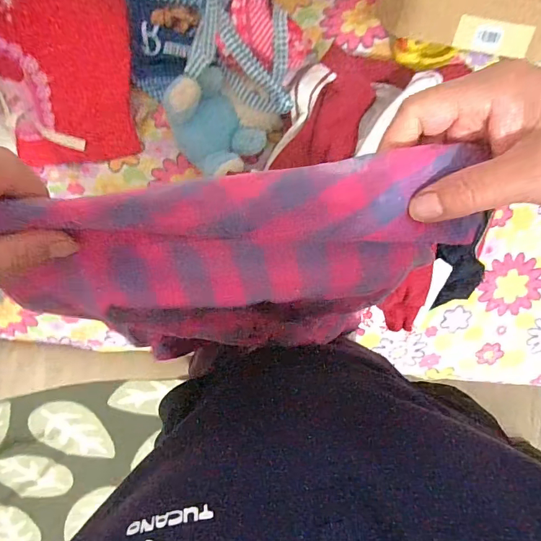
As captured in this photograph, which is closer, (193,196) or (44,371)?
(193,196)

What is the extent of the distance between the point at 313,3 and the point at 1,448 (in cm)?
116.5

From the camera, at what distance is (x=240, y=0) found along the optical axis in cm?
79.0

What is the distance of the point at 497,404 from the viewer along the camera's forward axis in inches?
53.57

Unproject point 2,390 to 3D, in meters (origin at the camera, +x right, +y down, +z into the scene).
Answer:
(-0.595, 0.268, 0.884)

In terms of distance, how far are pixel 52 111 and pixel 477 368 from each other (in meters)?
1.050

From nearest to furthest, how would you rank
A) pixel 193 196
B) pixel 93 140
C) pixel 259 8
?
1. pixel 193 196
2. pixel 259 8
3. pixel 93 140

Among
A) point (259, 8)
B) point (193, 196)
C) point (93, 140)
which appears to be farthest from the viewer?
point (93, 140)

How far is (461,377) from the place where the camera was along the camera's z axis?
0.947m

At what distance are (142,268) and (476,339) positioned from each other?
2.915 feet

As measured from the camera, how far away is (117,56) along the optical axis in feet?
2.935

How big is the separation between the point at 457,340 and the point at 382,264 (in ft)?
2.608

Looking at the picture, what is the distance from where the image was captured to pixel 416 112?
0.214 m

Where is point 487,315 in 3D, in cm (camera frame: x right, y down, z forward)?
(47.8, 10.5, 93.6)

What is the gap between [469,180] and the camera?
0.678 feet

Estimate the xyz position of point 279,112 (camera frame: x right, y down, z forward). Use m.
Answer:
(0.015, -0.294, 0.859)

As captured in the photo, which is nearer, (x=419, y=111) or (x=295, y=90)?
(x=419, y=111)

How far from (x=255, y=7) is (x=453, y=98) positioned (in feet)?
2.298

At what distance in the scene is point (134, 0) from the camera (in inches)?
34.10

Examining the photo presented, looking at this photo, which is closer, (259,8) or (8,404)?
(259,8)

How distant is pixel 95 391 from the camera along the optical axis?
35.53 inches

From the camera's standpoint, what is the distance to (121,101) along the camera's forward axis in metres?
0.895

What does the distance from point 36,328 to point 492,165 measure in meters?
0.955
